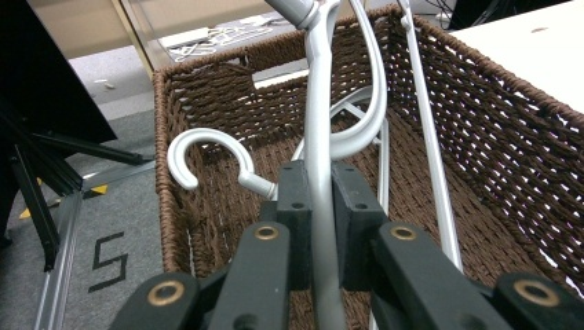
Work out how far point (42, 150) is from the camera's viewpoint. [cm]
108.0 cm
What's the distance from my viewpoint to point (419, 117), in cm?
33.7 cm
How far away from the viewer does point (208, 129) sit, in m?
0.228 m
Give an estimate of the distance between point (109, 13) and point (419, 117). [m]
1.482 m
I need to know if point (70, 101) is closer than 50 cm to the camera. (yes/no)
no
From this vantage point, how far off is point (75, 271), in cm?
98.3 cm
